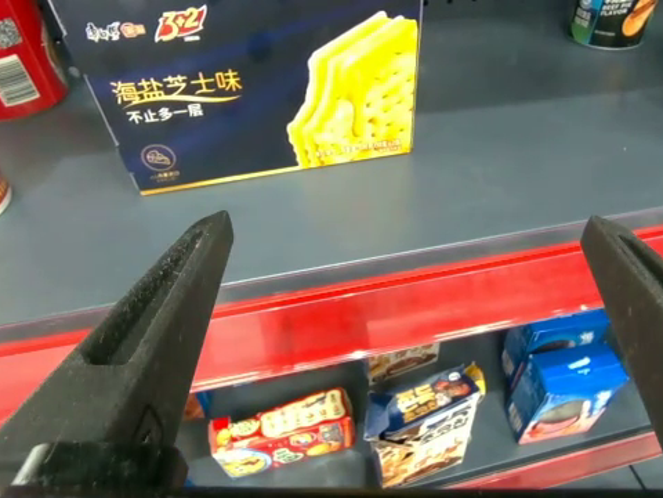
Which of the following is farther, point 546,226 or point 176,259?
point 546,226

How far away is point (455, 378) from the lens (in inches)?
16.90

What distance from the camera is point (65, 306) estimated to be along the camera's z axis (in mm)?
204

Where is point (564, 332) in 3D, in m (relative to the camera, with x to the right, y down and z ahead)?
(0.261, 0.094, 0.483)

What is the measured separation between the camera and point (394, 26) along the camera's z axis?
8.34 inches

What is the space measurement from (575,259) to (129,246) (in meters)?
0.215

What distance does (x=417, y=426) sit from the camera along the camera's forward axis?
0.407 m

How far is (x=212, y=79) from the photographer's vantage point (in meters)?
0.215

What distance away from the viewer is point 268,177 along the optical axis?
0.253 m

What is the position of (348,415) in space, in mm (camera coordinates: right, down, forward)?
(20, 179, 483)

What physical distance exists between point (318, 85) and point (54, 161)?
0.545 ft

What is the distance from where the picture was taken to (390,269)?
0.679 ft

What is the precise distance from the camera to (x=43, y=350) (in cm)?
19.8

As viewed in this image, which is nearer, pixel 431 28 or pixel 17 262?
pixel 17 262

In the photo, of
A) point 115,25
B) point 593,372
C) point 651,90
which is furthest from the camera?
point 593,372

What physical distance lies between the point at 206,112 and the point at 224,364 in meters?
0.119

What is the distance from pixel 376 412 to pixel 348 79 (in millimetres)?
301

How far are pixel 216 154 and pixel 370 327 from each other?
0.120m

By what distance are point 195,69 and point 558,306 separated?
207 mm

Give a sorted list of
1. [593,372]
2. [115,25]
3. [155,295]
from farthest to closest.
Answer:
[593,372] > [115,25] > [155,295]

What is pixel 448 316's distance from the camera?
21.2cm

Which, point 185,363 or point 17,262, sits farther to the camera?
point 17,262

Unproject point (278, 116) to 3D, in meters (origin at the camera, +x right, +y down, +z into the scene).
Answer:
(-0.026, -0.066, 0.234)
